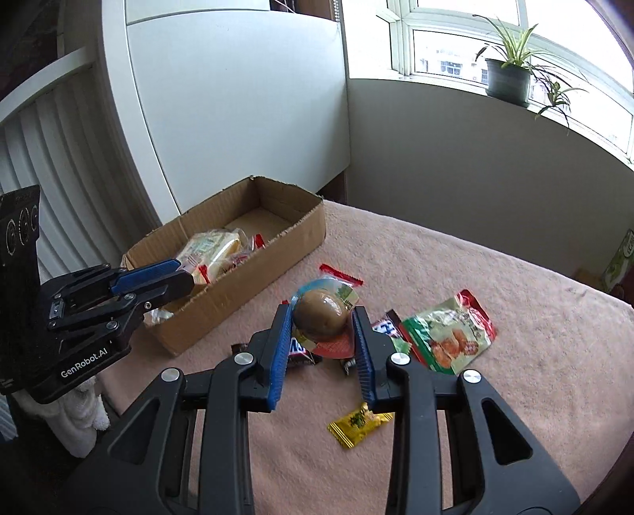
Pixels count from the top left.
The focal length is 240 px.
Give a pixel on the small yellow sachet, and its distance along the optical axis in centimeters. (359, 424), 16 centimeters
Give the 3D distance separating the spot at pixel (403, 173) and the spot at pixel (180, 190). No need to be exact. 67 centimeters.
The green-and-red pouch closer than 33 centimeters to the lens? Yes.
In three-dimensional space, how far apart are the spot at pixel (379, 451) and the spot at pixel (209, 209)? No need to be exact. 38 centimeters.
